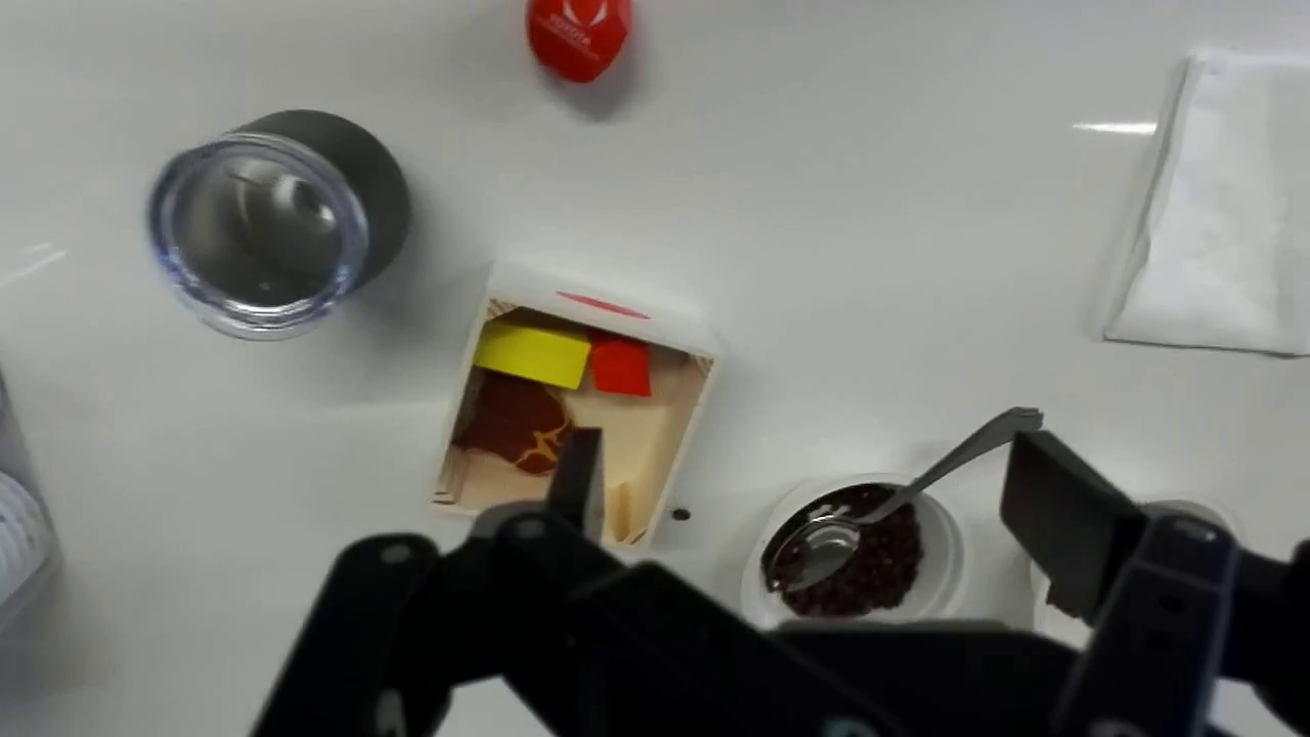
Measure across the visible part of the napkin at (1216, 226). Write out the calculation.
Real span ~ 18.4 cm
Edge pixels: (1206, 346), (1231, 53)
Apparent span = sqrt((1231 - 1206)**2 + (346 - 53)**2) = 294 px
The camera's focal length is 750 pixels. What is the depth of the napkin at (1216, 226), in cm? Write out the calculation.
Distance from the camera = focal length * real span / apparent span = 750 * 18.4 / 294 = 46.9 cm
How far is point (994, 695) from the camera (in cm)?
8.5
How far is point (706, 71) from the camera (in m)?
0.410
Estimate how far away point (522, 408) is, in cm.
45.4
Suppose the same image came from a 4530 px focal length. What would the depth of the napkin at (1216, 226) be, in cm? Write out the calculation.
Distance from the camera = focal length * real span / apparent span = 4530 * 18.4 / 294 = 283.5 cm
